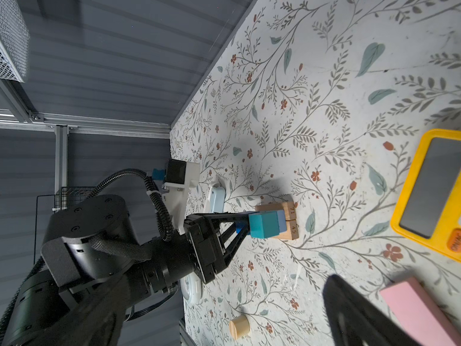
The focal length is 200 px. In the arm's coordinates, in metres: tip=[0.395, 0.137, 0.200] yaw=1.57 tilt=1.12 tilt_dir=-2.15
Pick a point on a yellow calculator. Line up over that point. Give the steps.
Yellow calculator: pixel (459, 211)
Going straight down, the gripper lands at: (395, 231)
Gap right in the image ≈ 0.044 m
Gap up in the image ≈ 0.024 m
Image right, in the arm's axes = (cos(yaw), sin(yaw)) = (cos(1.57), sin(1.57)) = (0.001, 1.000)
Image up, in the arm's axes = (-sin(yaw), cos(yaw)) = (-1.000, 0.001)
Move = gap right * image right + gap up * image up = 0.044 * (0.001, 1.000) + 0.024 * (-1.000, 0.001) = (-0.024, 0.044) m
Goal = tip + move = (0.395, 0.137) + (-0.024, 0.044) = (0.371, 0.181) m
Distance to move = sqrt((-0.024)^2 + 0.044^2) = 0.050 m
Already lined up (within 0.02 m)? 0.050 >= 0.02, so no
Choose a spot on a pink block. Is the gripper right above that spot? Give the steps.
Pink block: pixel (423, 320)
Going straight down, the gripper lands at: (395, 231)
Gap right in the image ≈ 0.021 m
Gap up in the image ≈ -0.062 m
Image right, in the arm's axes = (cos(yaw), sin(yaw)) = (cos(1.57), sin(1.57)) = (0.001, 1.000)
Image up, in the arm's axes = (-sin(yaw), cos(yaw)) = (-1.000, 0.001)
Move = gap right * image right + gap up * image up = 0.021 * (0.001, 1.000) + (-0.062) * (-1.000, 0.001) = (0.062, 0.021) m
Goal = tip + move = (0.395, 0.137) + (0.062, 0.021) = (0.457, 0.158) m
Distance to move = sqrt(0.062^2 + 0.021^2) = 0.065 m
Lined up (within 0.02 m)? 0.065 >= 0.02, so no
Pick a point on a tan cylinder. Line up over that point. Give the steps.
Tan cylinder: pixel (239, 327)
Going straight down, the gripper lands at: (395, 231)
Gap right in the image ≈ -0.248 m
Gap up in the image ≈ -0.220 m
Image right, in the arm's axes = (cos(yaw), sin(yaw)) = (cos(1.57), sin(1.57)) = (0.001, 1.000)
Image up, in the arm's axes = (-sin(yaw), cos(yaw)) = (-1.000, 0.001)
Move = gap right * image right + gap up * image up = -0.248 * (0.001, 1.000) + (-0.220) * (-1.000, 0.001) = (0.220, -0.248) m
Goal = tip + move = (0.395, 0.137) + (0.220, -0.248) = (0.615, -0.111) m
Distance to move = sqrt(0.220^2 + (-0.248)^2) = 0.332 m
Already lined up (within 0.02 m)? 0.332 >= 0.02, so no
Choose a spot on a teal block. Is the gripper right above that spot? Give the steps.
Teal block: pixel (263, 221)
Going straight down, the gripper lands at: (395, 231)
Gap right in the image ≈ -0.122 m
Gap up in the image ≈ -0.005 m (measured parallel to the ground, though from here the point appears above the landing spot)
Image right, in the arm's axes = (cos(yaw), sin(yaw)) = (cos(1.57), sin(1.57)) = (0.001, 1.000)
Image up, in the arm's axes = (-sin(yaw), cos(yaw)) = (-1.000, 0.001)
Move = gap right * image right + gap up * image up = -0.122 * (0.001, 1.000) + (-0.005) * (-1.000, 0.001) = (0.005, -0.122) m
Goal = tip + move = (0.395, 0.137) + (0.005, -0.122) = (0.400, 0.015) m
Distance to move = sqrt(0.005^2 + (-0.122)^2) = 0.122 m
Lined up (within 0.02 m)? 0.122 >= 0.02, so no
